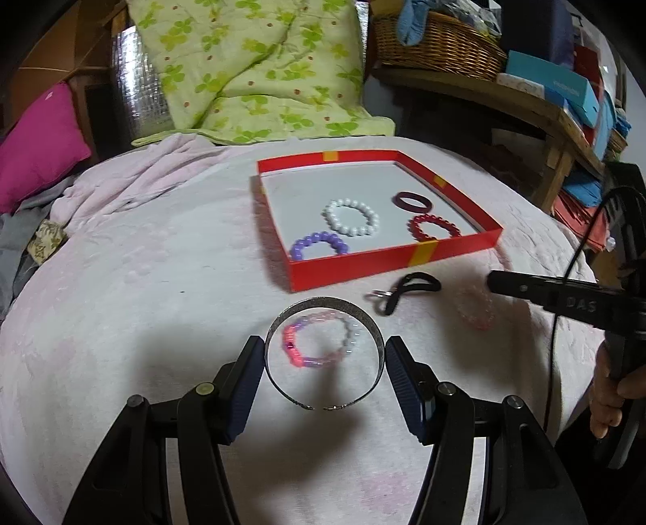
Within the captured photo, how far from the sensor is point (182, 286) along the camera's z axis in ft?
0.707

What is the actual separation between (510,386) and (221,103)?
97.1 cm

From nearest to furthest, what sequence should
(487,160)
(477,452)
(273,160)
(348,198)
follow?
(477,452), (348,198), (273,160), (487,160)

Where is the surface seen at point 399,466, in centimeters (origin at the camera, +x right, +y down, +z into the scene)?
(4.7, 11.7, 11.5)

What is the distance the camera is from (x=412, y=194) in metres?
0.321

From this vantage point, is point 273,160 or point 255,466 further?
point 273,160

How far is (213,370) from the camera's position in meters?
0.158

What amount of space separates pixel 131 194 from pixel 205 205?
0.820 ft

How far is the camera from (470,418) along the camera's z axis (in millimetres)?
58

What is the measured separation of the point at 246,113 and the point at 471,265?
2.521 feet

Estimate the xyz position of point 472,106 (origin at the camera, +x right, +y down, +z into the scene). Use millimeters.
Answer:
(609, -693, 689)

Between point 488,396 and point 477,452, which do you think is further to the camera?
point 488,396

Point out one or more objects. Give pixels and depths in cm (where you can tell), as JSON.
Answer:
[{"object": "pink towel", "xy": [145, 171], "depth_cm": 38.6}, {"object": "silver cuff", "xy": [324, 311]}]

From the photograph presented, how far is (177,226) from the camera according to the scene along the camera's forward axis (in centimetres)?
28.6

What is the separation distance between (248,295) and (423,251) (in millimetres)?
164

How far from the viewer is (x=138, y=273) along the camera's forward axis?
22.5 centimetres

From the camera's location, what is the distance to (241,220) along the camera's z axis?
0.290 m

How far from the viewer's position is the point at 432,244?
214 millimetres
